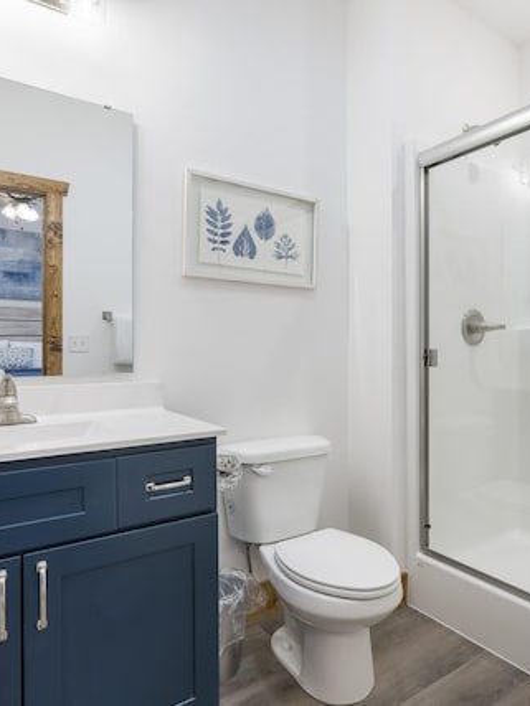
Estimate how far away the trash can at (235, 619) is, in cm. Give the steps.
Edges: (230, 569), (230, 679)
Physical size ≈ 34.9 cm
Size in pixels = 679 − 569 = 110 px
Focal length ≈ 520 px
Distance from the camera = focal length × physical size / size in pixels = 520 × 34.9 / 110 = 165.0 cm
